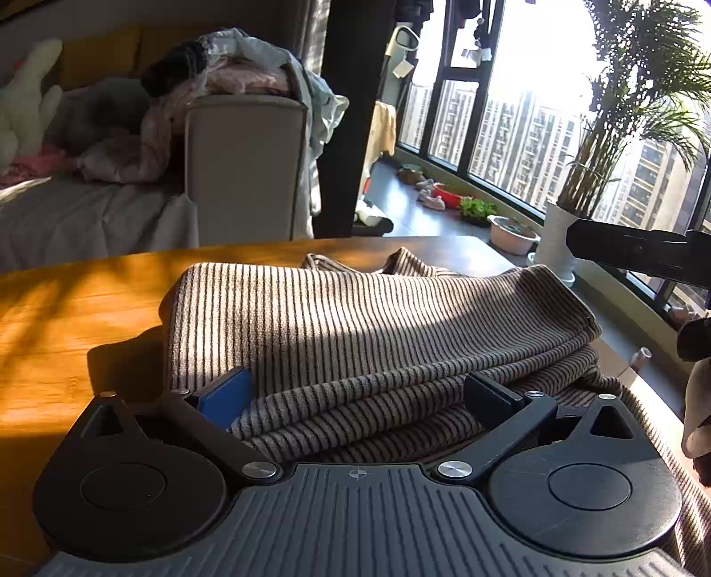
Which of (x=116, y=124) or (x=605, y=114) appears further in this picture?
(x=605, y=114)

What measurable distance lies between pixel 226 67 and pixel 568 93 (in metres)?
2.163

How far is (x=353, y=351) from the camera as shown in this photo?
0.526 feet

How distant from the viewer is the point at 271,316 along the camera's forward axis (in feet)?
0.520

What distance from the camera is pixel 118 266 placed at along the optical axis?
23.8cm

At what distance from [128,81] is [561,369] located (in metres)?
1.310

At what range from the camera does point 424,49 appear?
2.832 metres

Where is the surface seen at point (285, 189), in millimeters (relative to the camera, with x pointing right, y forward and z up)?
(-146, 652, 212)

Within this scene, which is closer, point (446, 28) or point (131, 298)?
point (131, 298)

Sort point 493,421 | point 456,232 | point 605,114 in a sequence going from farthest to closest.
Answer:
point 456,232 > point 605,114 > point 493,421

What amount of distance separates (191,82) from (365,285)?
0.599 m

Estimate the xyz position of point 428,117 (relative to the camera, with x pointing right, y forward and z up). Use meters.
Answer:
(0.740, 3.000, 1.788)

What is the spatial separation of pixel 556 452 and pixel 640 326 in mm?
1922

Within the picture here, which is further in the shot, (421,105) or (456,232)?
(421,105)

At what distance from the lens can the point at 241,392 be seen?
0.397 ft

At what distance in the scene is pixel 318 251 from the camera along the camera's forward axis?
31.4 centimetres

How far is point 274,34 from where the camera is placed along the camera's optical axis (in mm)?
848

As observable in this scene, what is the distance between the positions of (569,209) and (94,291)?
6.009 feet

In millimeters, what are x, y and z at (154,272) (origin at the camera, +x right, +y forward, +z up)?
(-169, 242, 17)

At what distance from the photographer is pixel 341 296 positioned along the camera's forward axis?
0.603 ft

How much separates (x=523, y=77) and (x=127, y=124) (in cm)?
251.4

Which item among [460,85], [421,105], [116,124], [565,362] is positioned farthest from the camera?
[421,105]

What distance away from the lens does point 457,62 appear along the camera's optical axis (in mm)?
2415
